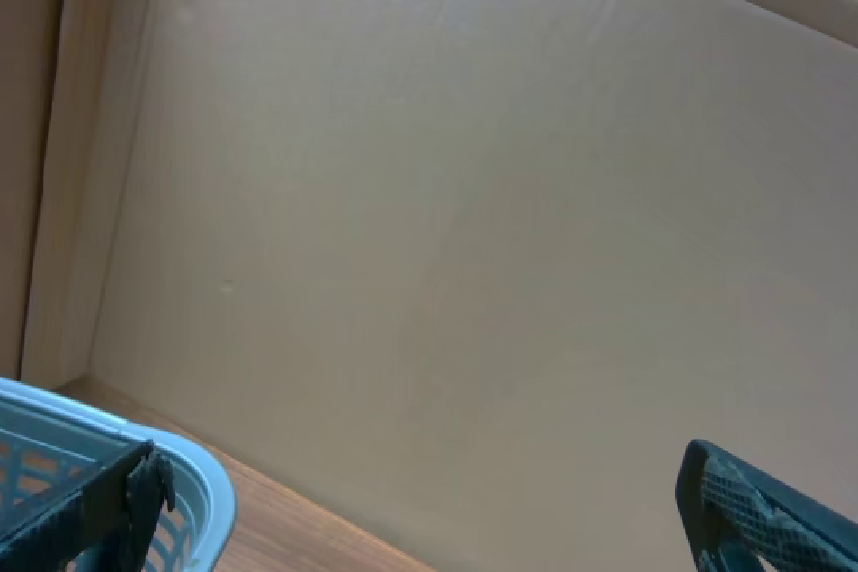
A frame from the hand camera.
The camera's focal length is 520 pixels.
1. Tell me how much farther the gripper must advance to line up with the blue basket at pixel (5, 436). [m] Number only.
0.214
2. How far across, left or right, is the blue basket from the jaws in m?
left by 0.303
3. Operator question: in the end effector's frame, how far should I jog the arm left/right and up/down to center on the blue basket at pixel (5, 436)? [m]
left by 0.303, down by 0.189
